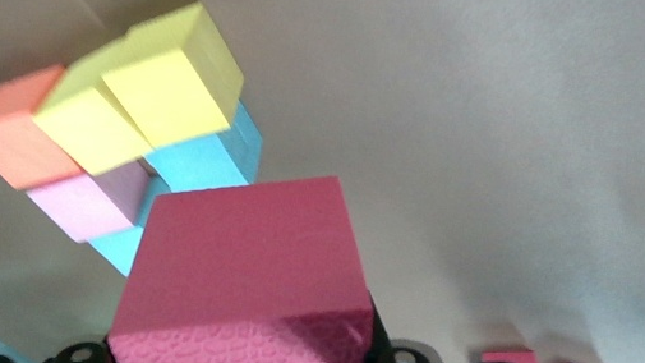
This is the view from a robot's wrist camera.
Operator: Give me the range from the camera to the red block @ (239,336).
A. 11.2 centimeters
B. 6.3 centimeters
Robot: A.
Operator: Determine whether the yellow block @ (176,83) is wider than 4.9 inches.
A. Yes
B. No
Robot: B.
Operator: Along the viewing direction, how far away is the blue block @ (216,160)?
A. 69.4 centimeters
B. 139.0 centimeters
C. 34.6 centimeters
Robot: C.
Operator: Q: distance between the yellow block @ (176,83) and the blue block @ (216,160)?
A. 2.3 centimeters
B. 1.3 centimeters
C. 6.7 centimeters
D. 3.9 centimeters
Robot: C.
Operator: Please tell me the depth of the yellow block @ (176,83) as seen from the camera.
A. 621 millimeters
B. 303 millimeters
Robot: B.
